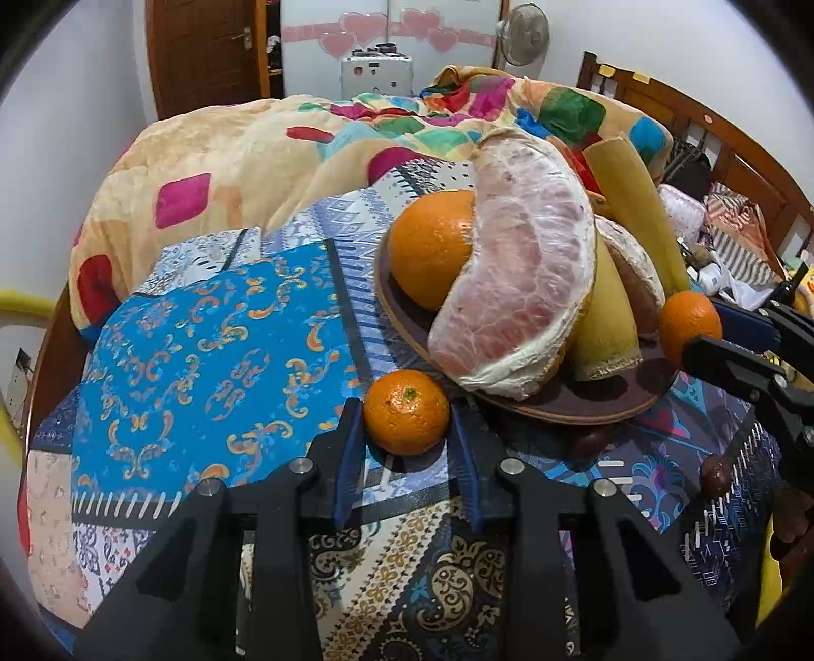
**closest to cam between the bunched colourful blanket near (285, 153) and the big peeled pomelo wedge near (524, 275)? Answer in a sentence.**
Between the bunched colourful blanket near (285, 153) and the big peeled pomelo wedge near (524, 275), the one more in the foreground is the big peeled pomelo wedge.

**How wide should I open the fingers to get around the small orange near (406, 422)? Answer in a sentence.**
The small orange near (406, 422) has a width of 3.1cm.

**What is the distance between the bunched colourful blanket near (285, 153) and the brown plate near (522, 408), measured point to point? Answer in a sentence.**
The bunched colourful blanket near (285, 153) and the brown plate near (522, 408) sit about 43.7cm from each other.

